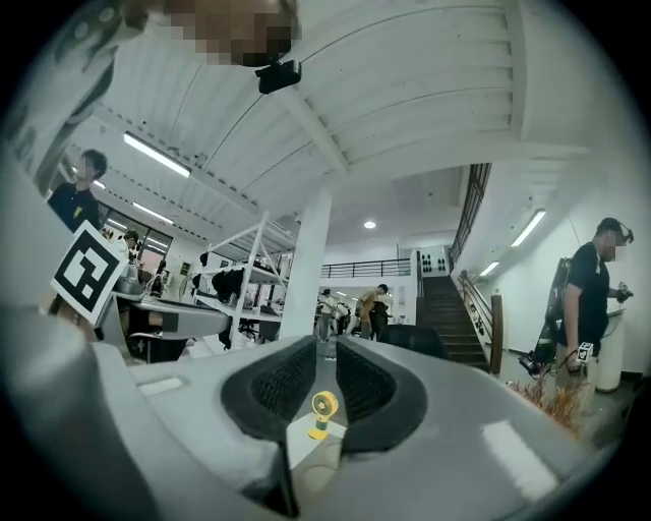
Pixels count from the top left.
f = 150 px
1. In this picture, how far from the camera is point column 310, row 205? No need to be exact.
About 6 ft from the camera.
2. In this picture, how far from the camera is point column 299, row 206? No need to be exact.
About 7 ft from the camera.
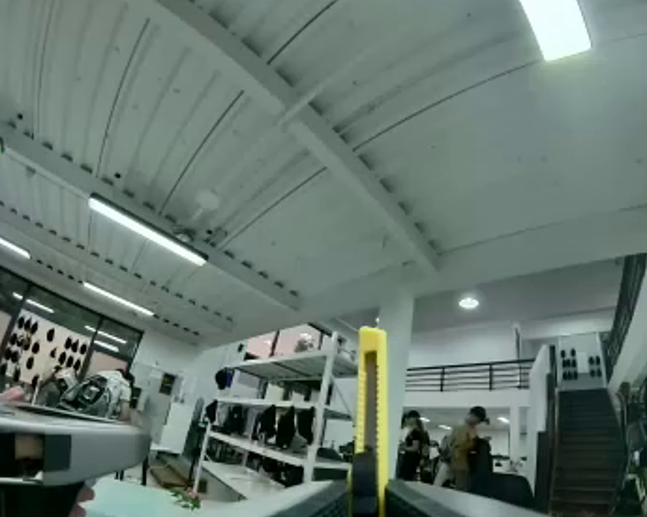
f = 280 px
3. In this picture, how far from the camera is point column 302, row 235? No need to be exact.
About 9 ft from the camera.
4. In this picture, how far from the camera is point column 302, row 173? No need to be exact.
About 7 ft from the camera.
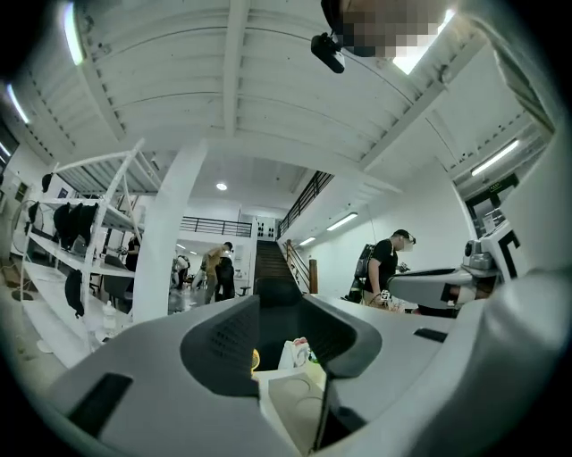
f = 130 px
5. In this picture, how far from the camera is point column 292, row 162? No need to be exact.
About 6 ft from the camera.
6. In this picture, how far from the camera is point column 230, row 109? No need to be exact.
About 4 ft from the camera.
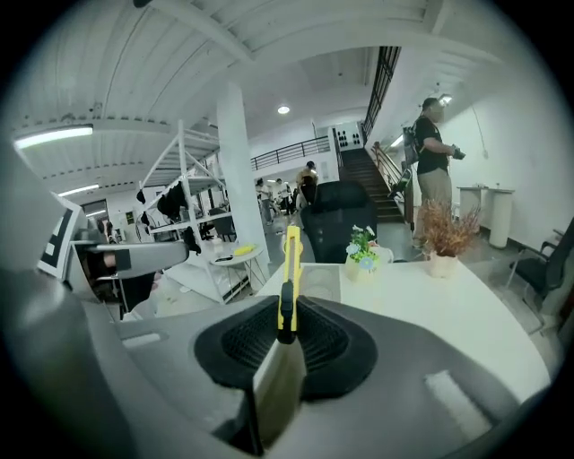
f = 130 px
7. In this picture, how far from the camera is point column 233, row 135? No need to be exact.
About 4 ft from the camera.
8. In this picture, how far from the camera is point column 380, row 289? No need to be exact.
About 1 ft from the camera.
